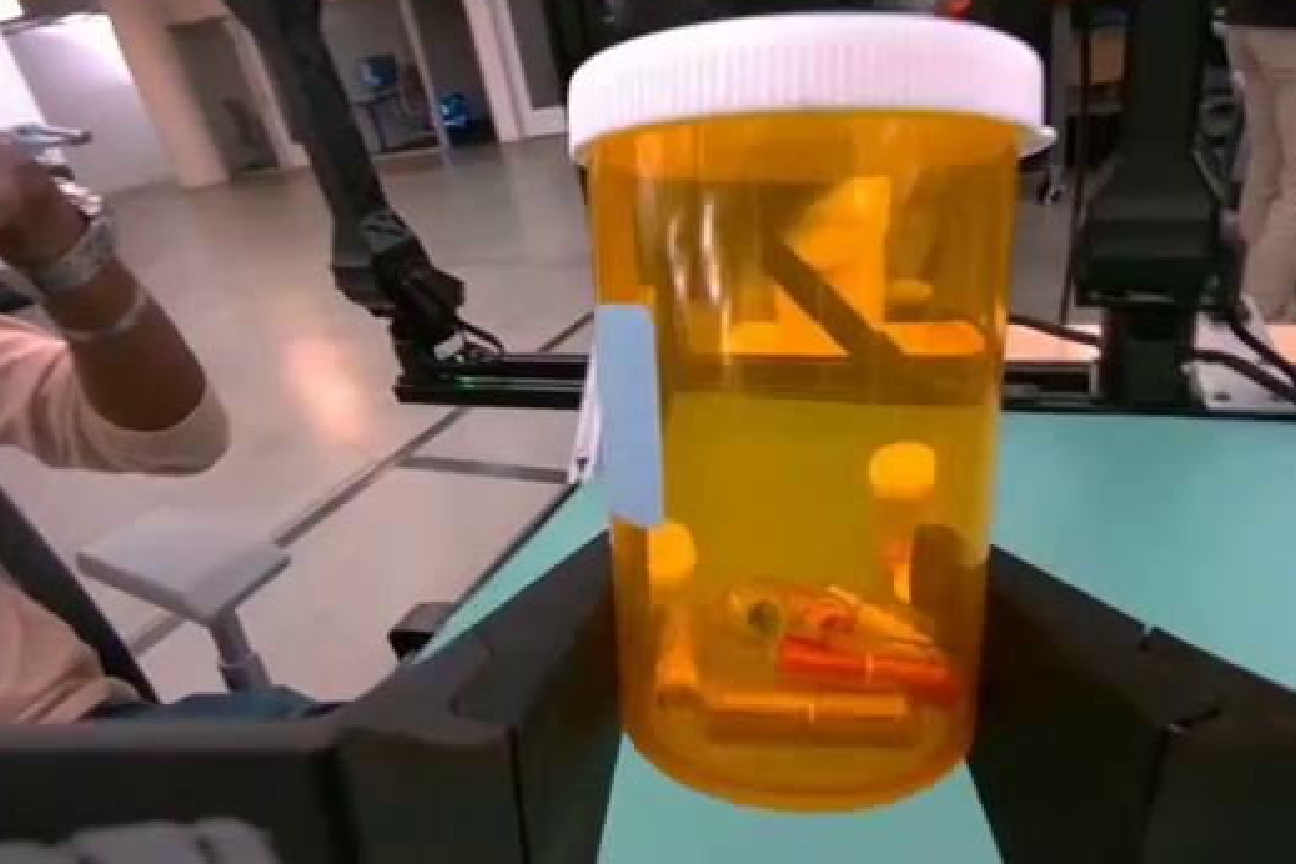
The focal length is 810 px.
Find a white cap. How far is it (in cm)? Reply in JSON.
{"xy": [780, 63], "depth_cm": 6.5}
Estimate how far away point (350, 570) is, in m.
2.09
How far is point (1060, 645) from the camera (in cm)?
7.1
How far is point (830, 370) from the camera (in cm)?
7.4
